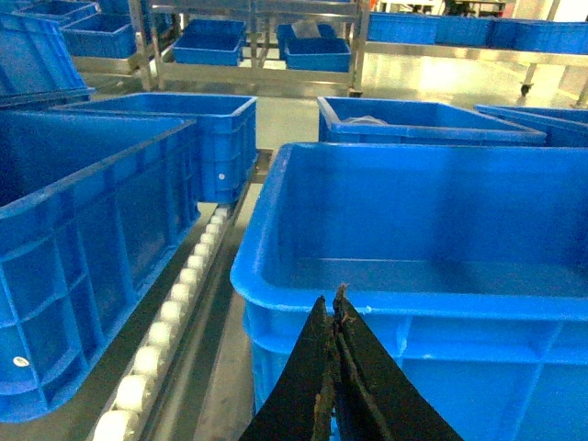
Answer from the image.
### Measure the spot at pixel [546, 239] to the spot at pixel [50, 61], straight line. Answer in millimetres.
They're about 1080 mm apart.

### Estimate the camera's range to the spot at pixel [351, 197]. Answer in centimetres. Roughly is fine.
About 48 cm.

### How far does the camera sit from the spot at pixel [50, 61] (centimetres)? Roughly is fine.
The depth is 87 cm.

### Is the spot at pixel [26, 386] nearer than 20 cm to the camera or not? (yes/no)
no

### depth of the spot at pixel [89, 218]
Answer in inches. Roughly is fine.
Its depth is about 12 in.

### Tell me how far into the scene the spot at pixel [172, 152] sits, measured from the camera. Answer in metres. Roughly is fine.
Looks like 0.51 m.

